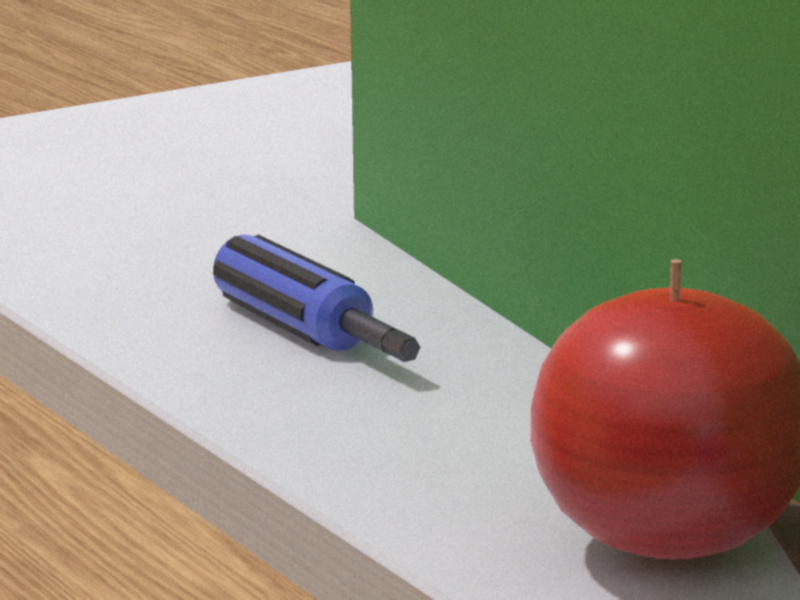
farther from camera (the spot at [319, 177] vs the spot at [526, 305]) = spot at [319, 177]
extra camera distance the spot at [638, 0] compared to the spot at [766, 497] (centimetres) = 9.4
the screwdriver near [304, 297] distance to camera (centimetres) = 75.0
the spot at [58, 445] z distance from camera (centimetres) = 279.2
closer: the spot at [374, 68] or the spot at [770, 425] = spot at [770, 425]
the screwdriver near [304, 297] → the spot at [58, 445] length (centimetres) = 208.2
